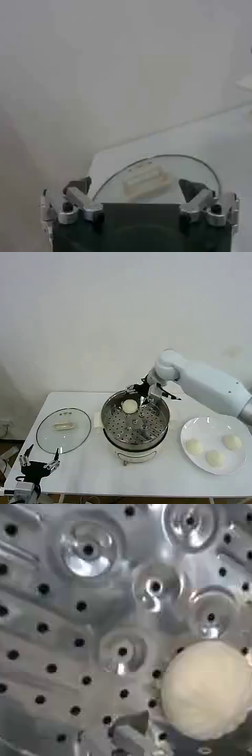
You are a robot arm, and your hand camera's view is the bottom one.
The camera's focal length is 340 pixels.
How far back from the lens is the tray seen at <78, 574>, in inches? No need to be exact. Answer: 9 inches
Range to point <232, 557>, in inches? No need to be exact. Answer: 10 inches
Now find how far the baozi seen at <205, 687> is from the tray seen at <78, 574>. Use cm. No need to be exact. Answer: 11 centimeters
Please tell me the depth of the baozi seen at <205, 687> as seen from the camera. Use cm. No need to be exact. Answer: 23 centimeters
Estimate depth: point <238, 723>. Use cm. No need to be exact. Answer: 24 centimeters
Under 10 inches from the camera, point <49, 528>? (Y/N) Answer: Y
